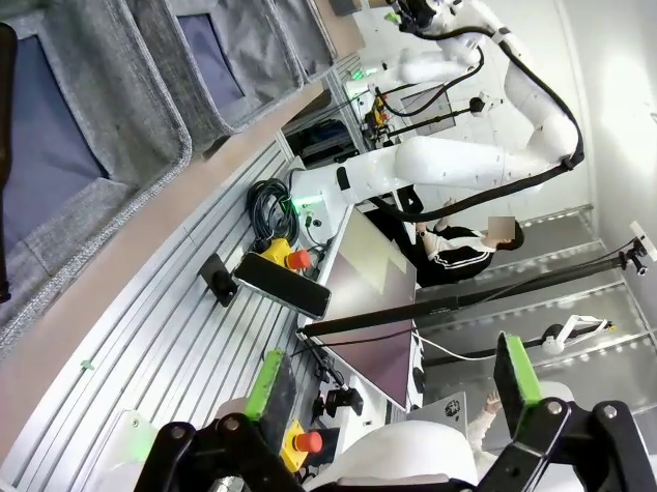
1. depth check: the point at column 335, row 16 beyond the point at column 183, row 235?
Yes.
2. I need to know if the point at column 436, row 112 is closer than 200 centimeters to the camera.
No.
3. The point at column 505, row 143 or the point at column 281, row 287, which one's closer? Answer in a sentence.
Comparing the point at column 281, row 287 with the point at column 505, row 143, the nearer to the camera is the point at column 281, row 287.
4. Depth reading at the point at column 301, row 296 (centimeters)? Answer in a sentence.
The distance between the lens and the point at column 301, row 296 is 60.3 centimeters.
5. distance camera the point at column 241, row 310
(Unit: centimeters) Answer in a sentence.
From where the picture was taken, the point at column 241, row 310 is about 68.3 centimeters away.
6. Estimate the distance that separates the point at column 281, row 287 and the point at column 241, row 310. (Unit: centimeters) Answer in a sentence.
The actual distance between the point at column 281, row 287 and the point at column 241, row 310 is close to 13.0 centimeters.
